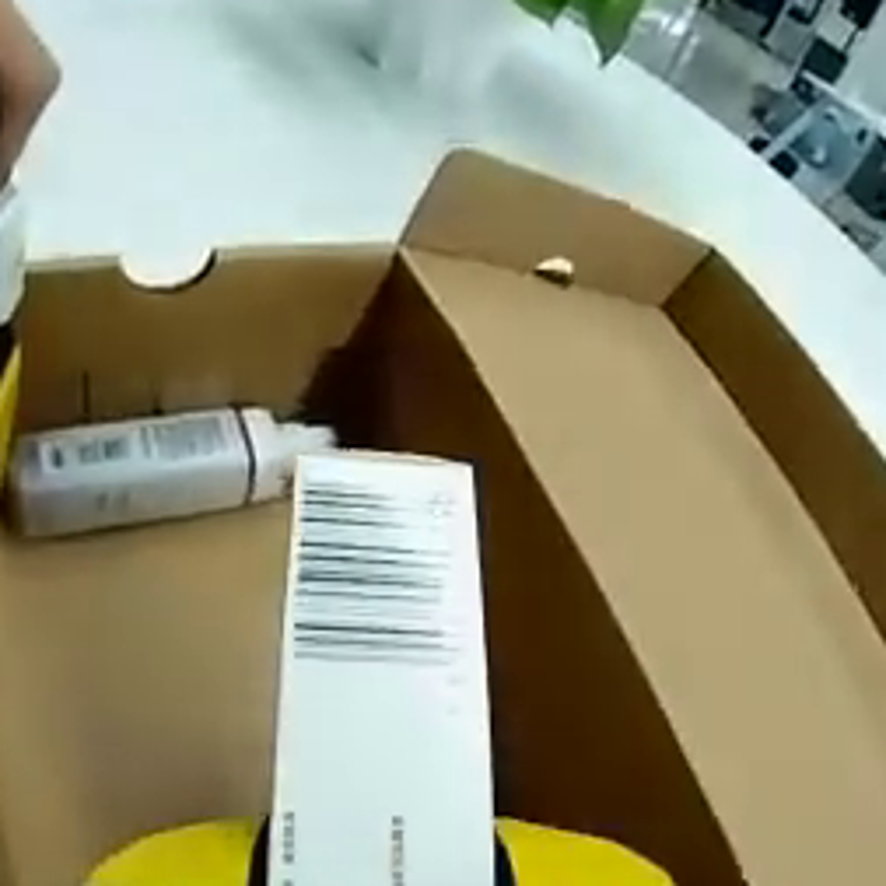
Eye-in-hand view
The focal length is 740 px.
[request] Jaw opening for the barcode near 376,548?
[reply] 2.1 cm
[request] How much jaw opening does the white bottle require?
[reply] 3.3 cm
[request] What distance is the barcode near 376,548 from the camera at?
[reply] 10.2 cm
